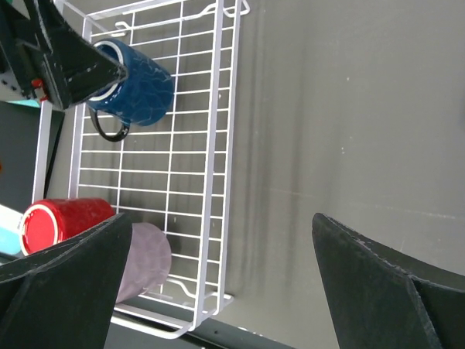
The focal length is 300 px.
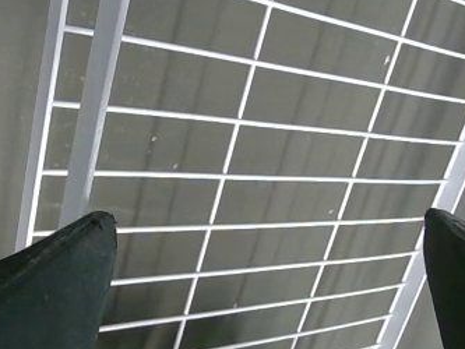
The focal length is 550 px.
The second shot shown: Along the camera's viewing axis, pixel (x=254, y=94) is 0.292 meters out.
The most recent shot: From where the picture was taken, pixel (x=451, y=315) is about 0.122 meters away.
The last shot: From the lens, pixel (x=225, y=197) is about 0.314 meters away.
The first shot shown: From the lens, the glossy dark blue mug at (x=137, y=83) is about 0.345 meters away.
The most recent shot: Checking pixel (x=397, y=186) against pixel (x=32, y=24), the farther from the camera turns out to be pixel (x=397, y=186).
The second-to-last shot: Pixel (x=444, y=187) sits 0.313 meters from the camera.
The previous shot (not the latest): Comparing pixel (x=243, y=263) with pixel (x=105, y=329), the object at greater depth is pixel (x=243, y=263).
